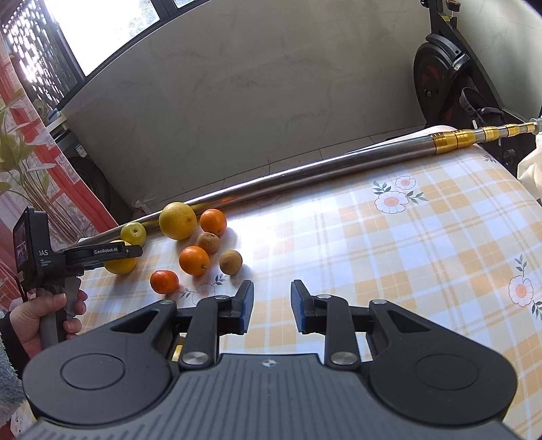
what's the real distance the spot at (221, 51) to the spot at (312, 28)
452 millimetres.

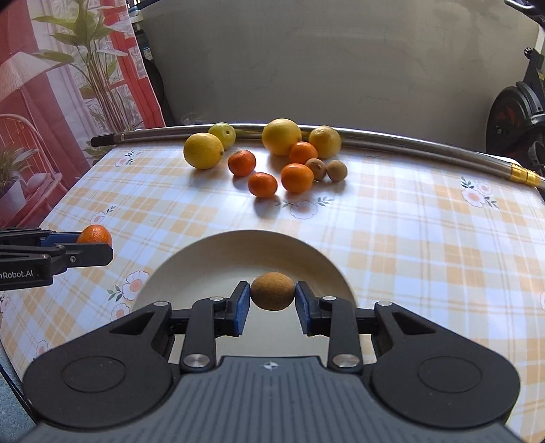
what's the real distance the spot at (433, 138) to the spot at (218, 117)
1336 millimetres.

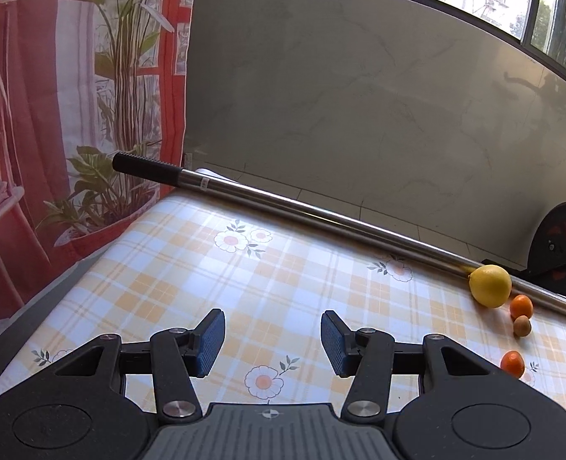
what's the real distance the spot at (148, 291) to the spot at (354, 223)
264 millimetres.

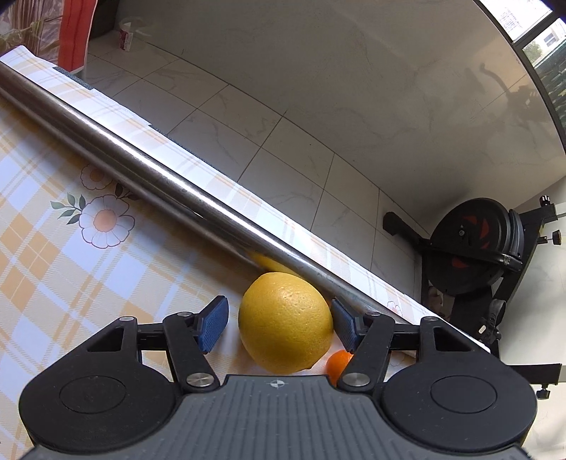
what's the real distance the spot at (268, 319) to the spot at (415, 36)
1059 millimetres.

